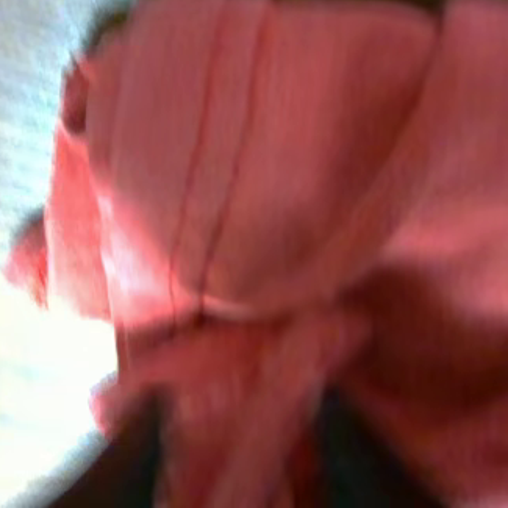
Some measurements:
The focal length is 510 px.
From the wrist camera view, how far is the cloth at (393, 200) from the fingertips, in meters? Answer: 0.048 metres.
